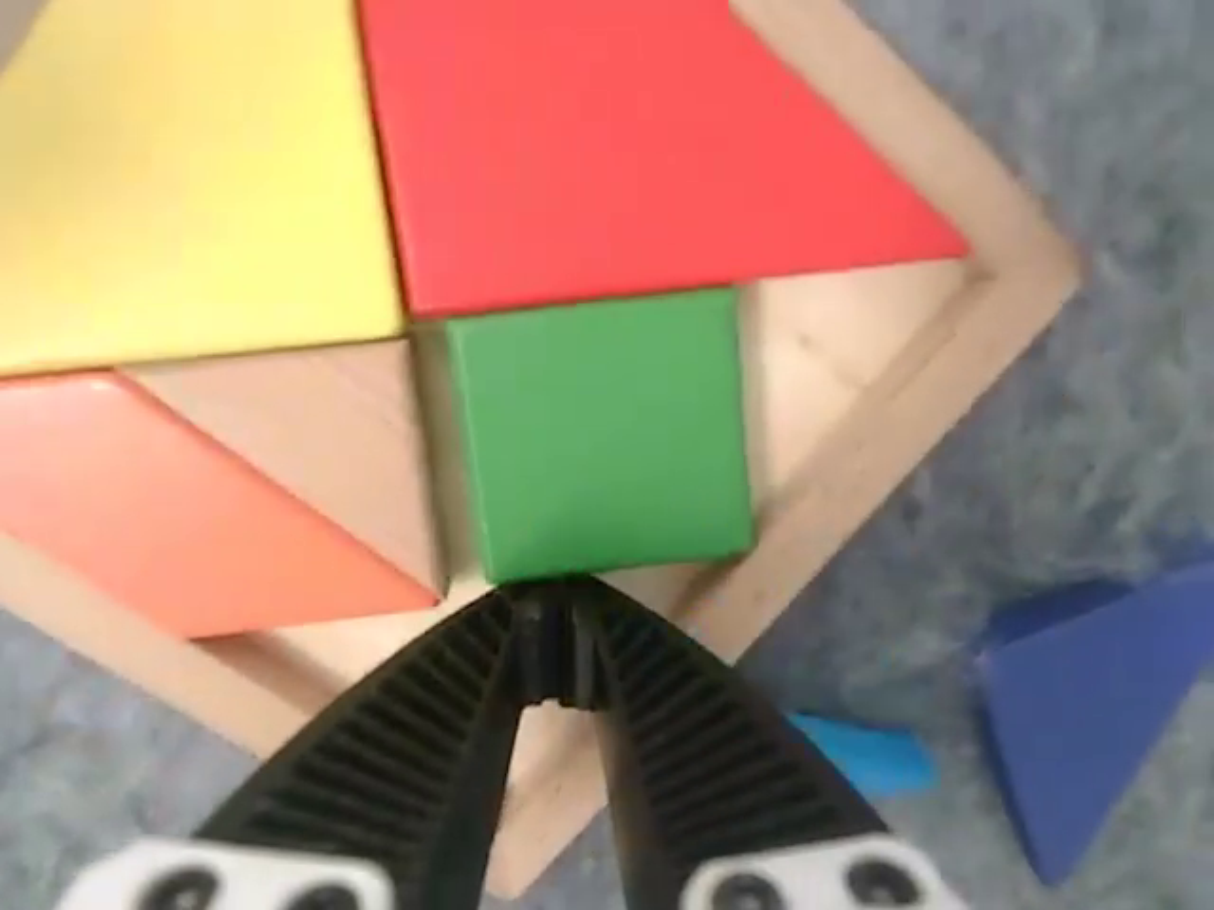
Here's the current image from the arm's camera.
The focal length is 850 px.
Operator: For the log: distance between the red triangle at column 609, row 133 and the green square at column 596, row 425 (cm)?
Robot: distance from the red triangle at column 609, row 133 to the green square at column 596, row 425 is roughly 3.5 cm
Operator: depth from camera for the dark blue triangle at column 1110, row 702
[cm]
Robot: The dark blue triangle at column 1110, row 702 sits 12.6 cm from the camera.
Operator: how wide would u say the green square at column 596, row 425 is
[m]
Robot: The green square at column 596, row 425 measures 0.036 m across.
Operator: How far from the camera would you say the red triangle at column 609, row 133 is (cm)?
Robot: From where the picture was taken, the red triangle at column 609, row 133 is about 10.0 cm away.
